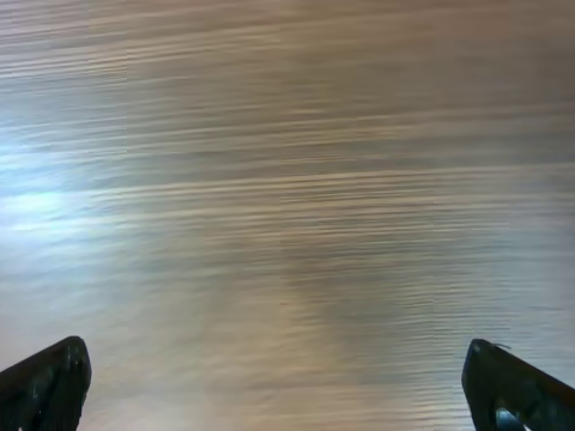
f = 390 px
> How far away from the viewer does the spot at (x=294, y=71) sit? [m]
0.173
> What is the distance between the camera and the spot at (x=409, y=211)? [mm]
178
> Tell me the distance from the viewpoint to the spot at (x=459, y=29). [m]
0.172
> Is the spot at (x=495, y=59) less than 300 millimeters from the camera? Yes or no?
Yes
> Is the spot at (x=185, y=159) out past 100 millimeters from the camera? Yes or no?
Yes
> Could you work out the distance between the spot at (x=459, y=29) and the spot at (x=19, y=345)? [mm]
251
